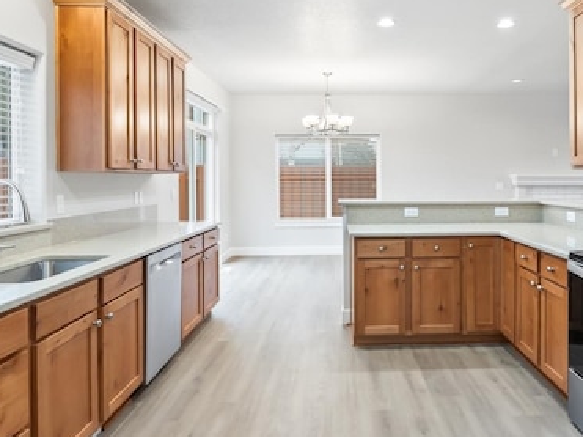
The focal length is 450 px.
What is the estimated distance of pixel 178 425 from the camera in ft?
8.72

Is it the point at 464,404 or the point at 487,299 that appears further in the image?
the point at 487,299

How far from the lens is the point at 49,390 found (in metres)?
2.07

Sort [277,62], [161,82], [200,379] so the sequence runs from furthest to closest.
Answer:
[277,62]
[161,82]
[200,379]

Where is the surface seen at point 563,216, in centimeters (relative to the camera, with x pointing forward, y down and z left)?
(339, -1, -225)

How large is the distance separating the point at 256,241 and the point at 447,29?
4856mm

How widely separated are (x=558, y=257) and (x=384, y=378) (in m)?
1.38

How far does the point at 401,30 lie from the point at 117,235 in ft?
10.1

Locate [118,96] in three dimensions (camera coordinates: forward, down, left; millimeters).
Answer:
(3128, -816, 1106)

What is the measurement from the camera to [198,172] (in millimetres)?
6600

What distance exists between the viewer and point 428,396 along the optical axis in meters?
2.71

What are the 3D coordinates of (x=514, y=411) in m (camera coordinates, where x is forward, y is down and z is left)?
(2.45, 1.08, -1.27)

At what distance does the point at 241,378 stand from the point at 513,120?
641 cm

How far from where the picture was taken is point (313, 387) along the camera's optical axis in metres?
2.96

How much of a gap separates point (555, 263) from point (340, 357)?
5.55ft

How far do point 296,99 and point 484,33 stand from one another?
3875 mm

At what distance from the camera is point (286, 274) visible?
6320 mm

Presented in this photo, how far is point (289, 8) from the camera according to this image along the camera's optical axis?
363 centimetres

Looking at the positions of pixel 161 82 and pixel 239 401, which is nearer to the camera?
pixel 239 401

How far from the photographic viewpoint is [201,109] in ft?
21.1

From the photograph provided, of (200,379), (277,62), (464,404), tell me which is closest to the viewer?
(464,404)

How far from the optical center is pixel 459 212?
12.6 ft
